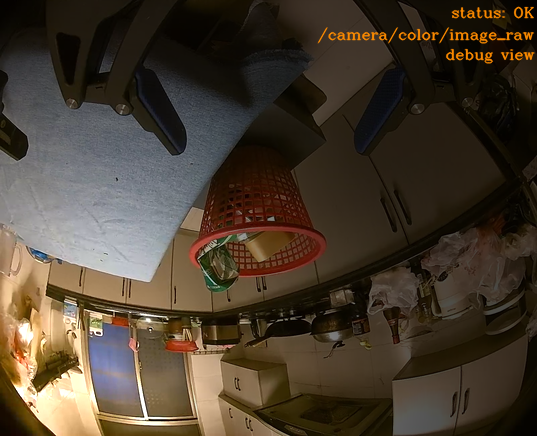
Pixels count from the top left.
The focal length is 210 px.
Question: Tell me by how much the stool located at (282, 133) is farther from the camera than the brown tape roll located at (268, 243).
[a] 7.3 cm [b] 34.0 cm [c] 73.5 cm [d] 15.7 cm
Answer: a

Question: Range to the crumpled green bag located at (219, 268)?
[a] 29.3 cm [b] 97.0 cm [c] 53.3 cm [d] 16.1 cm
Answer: a

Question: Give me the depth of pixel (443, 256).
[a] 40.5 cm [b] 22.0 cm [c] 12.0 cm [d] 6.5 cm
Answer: a

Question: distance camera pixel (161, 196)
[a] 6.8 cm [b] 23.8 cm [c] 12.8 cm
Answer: b

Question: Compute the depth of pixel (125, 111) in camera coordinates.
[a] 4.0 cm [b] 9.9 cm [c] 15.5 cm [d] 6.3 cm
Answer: d

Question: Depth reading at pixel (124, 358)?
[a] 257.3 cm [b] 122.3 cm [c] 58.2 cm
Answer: b

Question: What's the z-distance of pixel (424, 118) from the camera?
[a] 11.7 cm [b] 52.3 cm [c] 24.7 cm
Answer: b

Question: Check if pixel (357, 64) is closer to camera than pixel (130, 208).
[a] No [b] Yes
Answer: a

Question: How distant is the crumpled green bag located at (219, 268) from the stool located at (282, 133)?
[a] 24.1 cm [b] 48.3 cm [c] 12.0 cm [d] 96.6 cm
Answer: a

